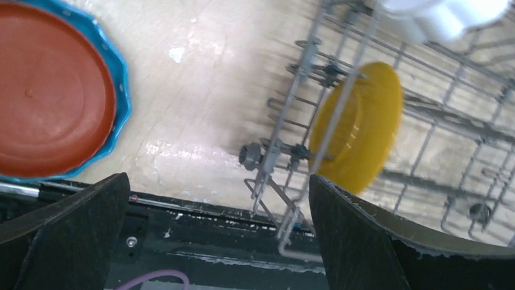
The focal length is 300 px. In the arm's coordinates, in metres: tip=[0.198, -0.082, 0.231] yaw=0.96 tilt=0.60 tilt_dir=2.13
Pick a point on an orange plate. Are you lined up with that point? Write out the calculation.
Orange plate: at (24, 93)
Going straight down, the gripper lands at: (176, 96)
Gap right in the picture ≈ -0.156 m
Gap up in the picture ≈ 0.012 m
Picture right, in the arm's axes = (cos(yaw), sin(yaw)) = (cos(0.96), sin(0.96)) = (0.574, 0.819)
Picture up, in the arm's axes = (-sin(yaw), cos(yaw)) = (-0.819, 0.574)
Move = gap right * picture right + gap up * picture up = -0.156 * (0.574, 0.819) + 0.012 * (-0.819, 0.574) = (-0.099, -0.121) m
New position = tip + move = (0.198, -0.082) + (-0.099, -0.121) = (0.099, -0.203) m
Distance to move = sqrt((-0.099)^2 + (-0.121)^2) = 0.156 m
Lined up (within 0.02 m)? 0.156 >= 0.02, so no
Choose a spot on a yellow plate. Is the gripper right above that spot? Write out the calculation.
Yellow plate: at (363, 137)
Going straight down, the gripper lands at: (176, 96)
Gap right in the picture ≈ 0.146 m
Gap up in the picture ≈ -0.014 m
Picture right, in the arm's axes = (cos(yaw), sin(yaw)) = (cos(0.96), sin(0.96)) = (0.574, 0.819)
Picture up, in the arm's axes = (-sin(yaw), cos(yaw)) = (-0.819, 0.574)
Move = gap right * picture right + gap up * picture up = 0.146 * (0.574, 0.819) + (-0.014) * (-0.819, 0.574) = (0.095, 0.112) m
New position = tip + move = (0.198, -0.082) + (0.095, 0.112) = (0.293, 0.030) m
Distance to move = sqrt(0.095^2 + 0.112^2) = 0.147 m
Lined up (within 0.02 m)? 0.147 >= 0.02, so no
